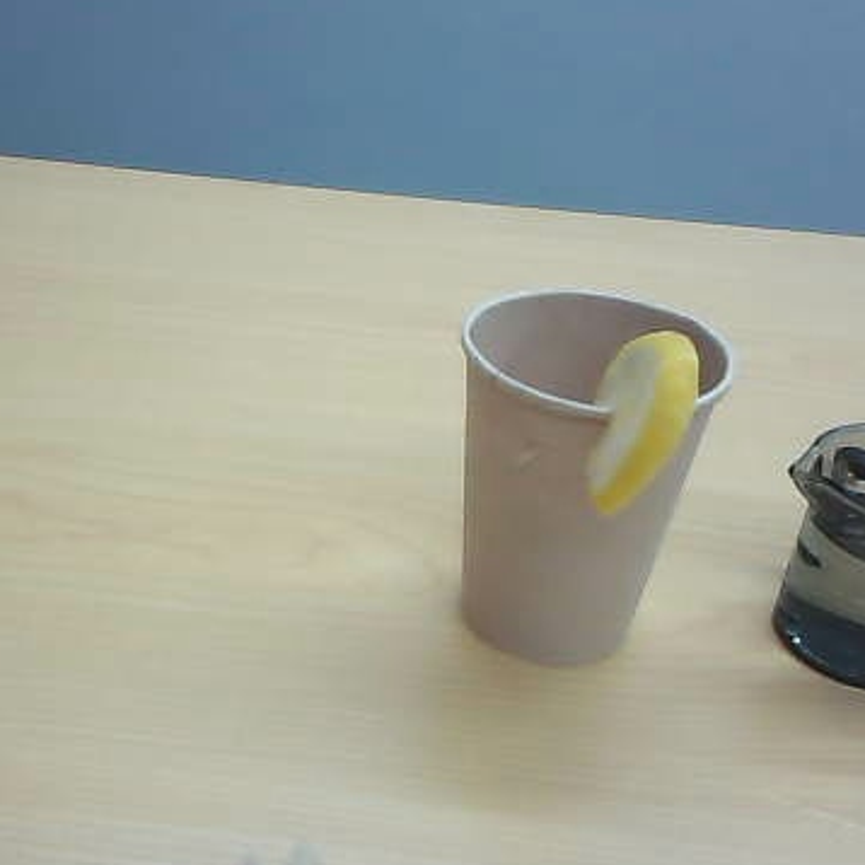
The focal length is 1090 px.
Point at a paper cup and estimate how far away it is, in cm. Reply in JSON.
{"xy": [569, 482], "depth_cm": 27.8}
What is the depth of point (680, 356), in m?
0.248
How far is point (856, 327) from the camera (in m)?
0.556
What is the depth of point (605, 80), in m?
0.643
